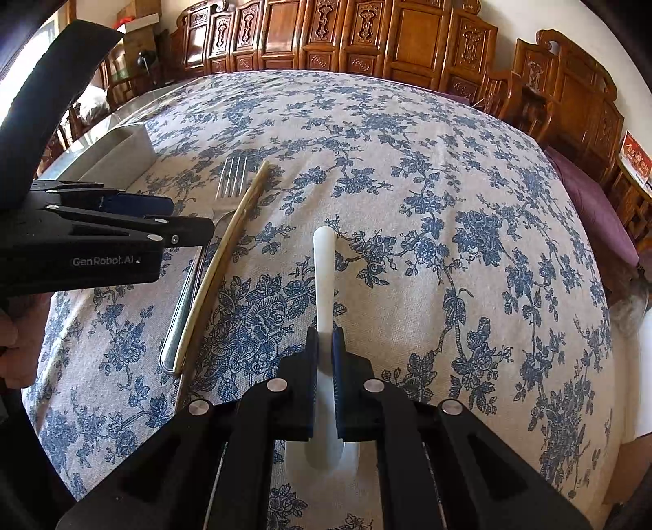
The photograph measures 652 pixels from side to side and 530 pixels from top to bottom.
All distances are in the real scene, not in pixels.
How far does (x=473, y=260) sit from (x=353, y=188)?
11.2 centimetres

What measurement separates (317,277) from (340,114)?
26.9cm

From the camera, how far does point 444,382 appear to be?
11.7cm

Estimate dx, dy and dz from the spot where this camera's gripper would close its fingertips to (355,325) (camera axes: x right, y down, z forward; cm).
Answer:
(1.6, -0.9, 0.7)

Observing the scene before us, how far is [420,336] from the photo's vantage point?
0.431ft

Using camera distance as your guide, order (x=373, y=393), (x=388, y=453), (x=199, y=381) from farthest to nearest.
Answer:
(x=199, y=381)
(x=373, y=393)
(x=388, y=453)

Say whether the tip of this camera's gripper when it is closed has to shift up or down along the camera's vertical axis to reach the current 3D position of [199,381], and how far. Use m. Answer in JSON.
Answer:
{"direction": "down", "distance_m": 0.021}

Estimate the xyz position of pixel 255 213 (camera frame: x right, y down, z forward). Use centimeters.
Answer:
(-5.3, -4.7, 18.4)

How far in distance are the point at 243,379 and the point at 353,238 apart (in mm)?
113

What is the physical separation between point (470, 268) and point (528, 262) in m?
0.071

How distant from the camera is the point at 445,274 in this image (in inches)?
6.08

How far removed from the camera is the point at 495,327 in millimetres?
133

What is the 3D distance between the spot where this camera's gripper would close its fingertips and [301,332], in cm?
1.5

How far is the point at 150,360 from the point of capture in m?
0.119

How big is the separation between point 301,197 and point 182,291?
113 millimetres

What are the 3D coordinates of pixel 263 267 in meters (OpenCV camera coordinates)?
(-0.039, -0.005, 0.156)

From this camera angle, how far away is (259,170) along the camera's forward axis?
21.1cm

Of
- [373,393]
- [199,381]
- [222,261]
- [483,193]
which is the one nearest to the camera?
[373,393]

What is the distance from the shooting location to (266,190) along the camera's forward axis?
199mm

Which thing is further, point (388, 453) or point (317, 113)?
point (317, 113)

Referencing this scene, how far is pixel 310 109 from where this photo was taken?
30.8 centimetres

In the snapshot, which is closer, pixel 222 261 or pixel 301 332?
pixel 301 332

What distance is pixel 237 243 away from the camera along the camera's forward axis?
0.549 feet

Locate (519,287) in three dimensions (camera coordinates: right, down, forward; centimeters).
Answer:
(15.0, 0.9, 15.0)

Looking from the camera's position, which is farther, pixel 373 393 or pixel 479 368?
pixel 479 368

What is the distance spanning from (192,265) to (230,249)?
0.030 meters

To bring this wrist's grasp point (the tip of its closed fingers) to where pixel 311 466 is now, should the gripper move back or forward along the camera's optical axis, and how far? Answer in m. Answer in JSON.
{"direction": "back", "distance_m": 0.035}
